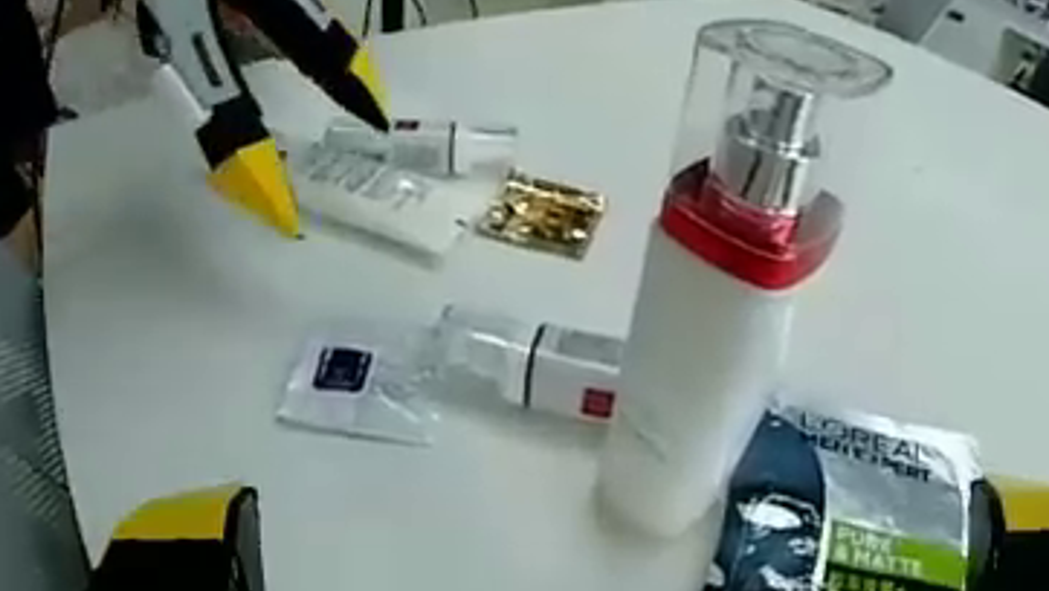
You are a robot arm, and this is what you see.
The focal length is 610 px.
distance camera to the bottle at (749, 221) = 13 cm
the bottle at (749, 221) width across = 4 cm
